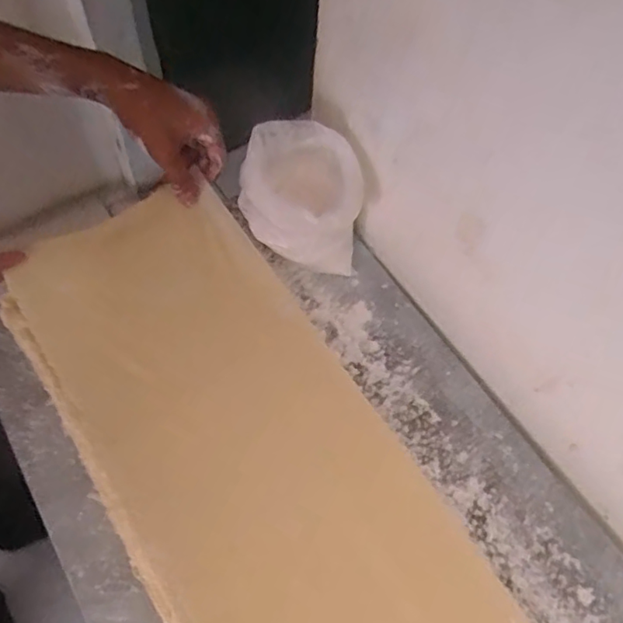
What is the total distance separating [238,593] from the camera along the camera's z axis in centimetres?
42.0

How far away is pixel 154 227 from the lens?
55.3 centimetres

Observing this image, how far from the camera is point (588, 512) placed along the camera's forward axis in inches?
18.97

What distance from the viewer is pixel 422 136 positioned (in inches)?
16.94

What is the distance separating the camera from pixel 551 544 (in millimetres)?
470

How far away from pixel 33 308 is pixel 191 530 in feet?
0.78

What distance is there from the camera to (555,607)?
45.0 centimetres

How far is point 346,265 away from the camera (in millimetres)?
578

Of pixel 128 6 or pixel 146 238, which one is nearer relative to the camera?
pixel 146 238

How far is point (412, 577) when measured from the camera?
43.0 centimetres

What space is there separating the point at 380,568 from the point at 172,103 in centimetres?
43.1

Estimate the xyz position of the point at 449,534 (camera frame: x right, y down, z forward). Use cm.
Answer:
(11.2, 18.1, 45.2)

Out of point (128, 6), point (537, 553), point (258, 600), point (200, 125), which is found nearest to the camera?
point (258, 600)

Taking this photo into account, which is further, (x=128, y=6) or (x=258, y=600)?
(x=128, y=6)

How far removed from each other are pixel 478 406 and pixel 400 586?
0.18 metres

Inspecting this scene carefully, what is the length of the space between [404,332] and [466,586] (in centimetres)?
22.9

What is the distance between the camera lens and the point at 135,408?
48.3 centimetres

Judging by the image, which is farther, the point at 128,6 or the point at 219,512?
the point at 128,6

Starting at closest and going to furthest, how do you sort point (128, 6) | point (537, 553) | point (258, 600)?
point (258, 600) → point (537, 553) → point (128, 6)

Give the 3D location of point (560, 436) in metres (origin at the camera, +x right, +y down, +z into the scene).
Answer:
(0.213, 0.107, 0.475)

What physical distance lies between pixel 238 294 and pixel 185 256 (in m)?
0.07

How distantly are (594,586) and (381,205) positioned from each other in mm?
374

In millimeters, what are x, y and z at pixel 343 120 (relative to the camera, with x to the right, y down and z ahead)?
(30, -176, 513)
